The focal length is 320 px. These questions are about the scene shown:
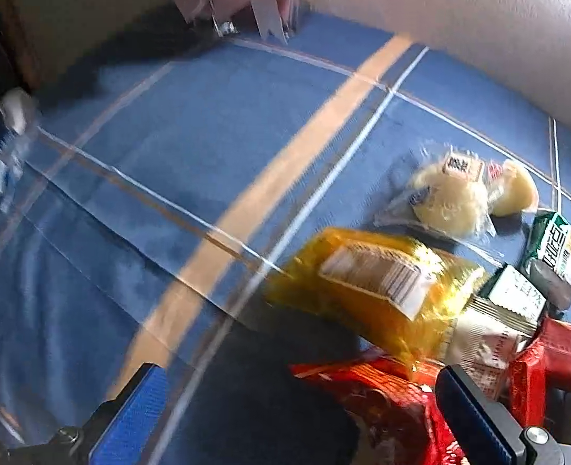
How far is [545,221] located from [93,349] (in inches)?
13.46

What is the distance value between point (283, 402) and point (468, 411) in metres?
0.11

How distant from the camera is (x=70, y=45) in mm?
387

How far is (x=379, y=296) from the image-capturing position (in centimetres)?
12.6

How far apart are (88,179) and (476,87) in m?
0.43

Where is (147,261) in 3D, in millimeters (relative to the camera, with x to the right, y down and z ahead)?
(-93, 17, 204)

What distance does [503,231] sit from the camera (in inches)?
8.57

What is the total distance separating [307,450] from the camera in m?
0.15

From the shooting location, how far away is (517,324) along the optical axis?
13.9 centimetres

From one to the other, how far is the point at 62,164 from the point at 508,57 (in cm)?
52.6

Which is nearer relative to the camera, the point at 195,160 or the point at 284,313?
the point at 284,313

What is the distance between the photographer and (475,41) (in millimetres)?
316

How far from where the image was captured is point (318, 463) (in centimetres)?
14.3

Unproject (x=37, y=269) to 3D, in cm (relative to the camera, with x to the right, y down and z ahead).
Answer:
(-19.8, 2.2, 20.2)

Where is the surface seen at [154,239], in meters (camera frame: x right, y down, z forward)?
(-0.091, 0.003, 0.212)

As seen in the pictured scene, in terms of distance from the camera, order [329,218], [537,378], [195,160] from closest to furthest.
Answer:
1. [537,378]
2. [329,218]
3. [195,160]

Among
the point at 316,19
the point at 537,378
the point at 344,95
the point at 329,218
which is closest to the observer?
the point at 537,378

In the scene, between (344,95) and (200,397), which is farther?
(344,95)

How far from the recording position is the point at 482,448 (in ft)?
0.20

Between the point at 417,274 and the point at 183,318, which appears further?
the point at 183,318

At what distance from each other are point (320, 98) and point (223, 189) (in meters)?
0.13

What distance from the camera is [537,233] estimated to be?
0.20 m

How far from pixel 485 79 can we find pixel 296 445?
0.45m
